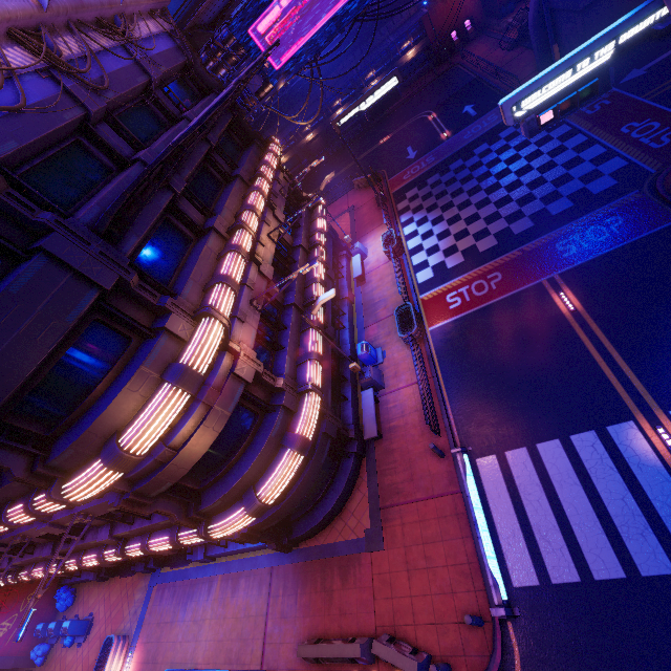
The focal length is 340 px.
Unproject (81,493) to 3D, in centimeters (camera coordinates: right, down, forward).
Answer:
(-644, 399, 849)

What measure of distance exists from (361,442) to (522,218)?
47.2 feet

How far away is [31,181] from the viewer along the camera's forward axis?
8.50m

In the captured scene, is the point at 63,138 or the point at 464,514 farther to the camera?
the point at 464,514

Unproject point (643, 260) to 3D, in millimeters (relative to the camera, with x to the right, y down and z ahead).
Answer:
(11809, -2877, 12875)

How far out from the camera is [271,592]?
1391 cm

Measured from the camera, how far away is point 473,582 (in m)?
10.2

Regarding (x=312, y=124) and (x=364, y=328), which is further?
(x=312, y=124)

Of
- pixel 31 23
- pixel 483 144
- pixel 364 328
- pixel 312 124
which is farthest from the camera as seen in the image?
pixel 312 124

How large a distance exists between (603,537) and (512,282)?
10.5 metres

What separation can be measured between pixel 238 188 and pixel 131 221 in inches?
331

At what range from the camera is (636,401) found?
1052 cm

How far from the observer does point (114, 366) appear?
8.59 metres

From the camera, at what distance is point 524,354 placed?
13.5 m

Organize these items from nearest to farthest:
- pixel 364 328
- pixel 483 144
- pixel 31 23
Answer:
pixel 31 23, pixel 364 328, pixel 483 144

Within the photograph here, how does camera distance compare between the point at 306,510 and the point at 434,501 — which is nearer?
the point at 434,501

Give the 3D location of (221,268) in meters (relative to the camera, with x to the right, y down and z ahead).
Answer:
(-3.88, -2.27, 11.44)

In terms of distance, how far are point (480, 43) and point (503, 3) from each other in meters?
5.61

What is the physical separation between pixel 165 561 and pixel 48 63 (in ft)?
72.4

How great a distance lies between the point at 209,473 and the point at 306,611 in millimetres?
6693

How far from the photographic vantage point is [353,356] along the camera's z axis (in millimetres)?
18547

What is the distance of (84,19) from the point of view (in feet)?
35.2

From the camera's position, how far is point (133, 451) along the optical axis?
27.1 feet
